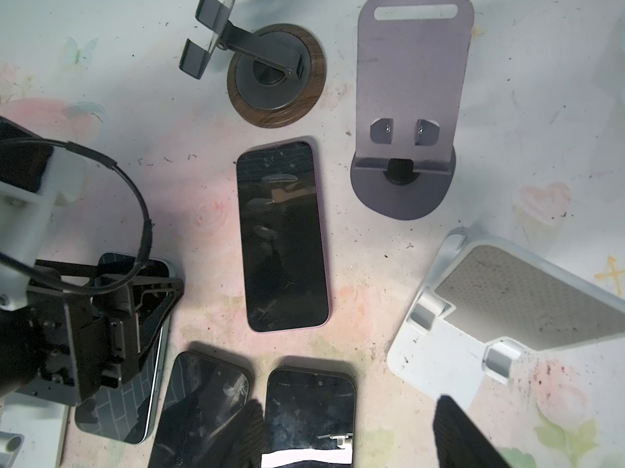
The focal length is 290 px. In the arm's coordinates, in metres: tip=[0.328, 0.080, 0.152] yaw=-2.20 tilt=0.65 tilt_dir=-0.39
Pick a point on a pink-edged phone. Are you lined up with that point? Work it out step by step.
Pink-edged phone: pixel (282, 236)
Spot straight below the gripper: (374, 344)
Offset right in the picture ≈ -0.074 m
Offset up in the picture ≈ 0.082 m
Picture right, in the arm's axes = (cos(yaw), sin(yaw)) = (cos(-2.20), sin(-2.20)) = (-0.589, -0.808)
Picture up, in the arm's axes = (-sin(yaw), cos(yaw)) = (0.808, -0.589)
Move = offset right × picture right + offset up × picture up = -0.074 × (-0.589, -0.808) + 0.082 × (0.808, -0.589) = (0.110, 0.011) m
Target = tip + move = (0.328, 0.080) + (0.110, 0.011) = (0.438, 0.091) m
Length of the move = √(0.110² + 0.011²) = 0.111 m
Lined up (within 0.02 m)? 0.111 ≥ 0.02, so no
